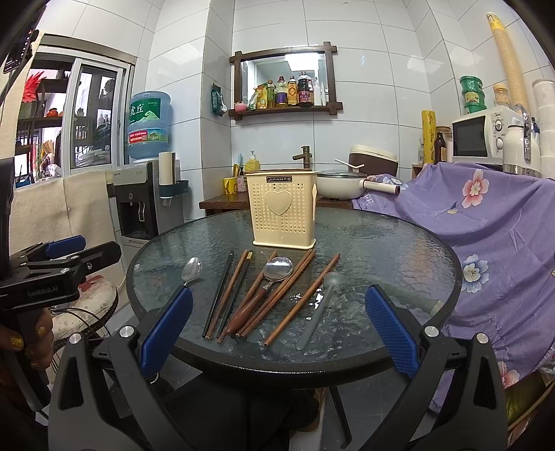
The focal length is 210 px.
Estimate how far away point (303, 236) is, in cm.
43.3
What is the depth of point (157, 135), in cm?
95.3
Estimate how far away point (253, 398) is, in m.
0.205
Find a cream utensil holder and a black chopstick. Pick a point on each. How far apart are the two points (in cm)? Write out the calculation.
Cream utensil holder: pixel (282, 198), depth: about 42.1 cm
Black chopstick: pixel (230, 257), depth: about 40.4 cm
Offset in the image plane: about 15.4 cm
Depth offset = 42.1 - 40.4 = 1.7 cm
Distance = sqrt(offset in the image plane^2 + depth offset^2) = sqrt(15.4^2 + 1.7^2) = 15.5 cm
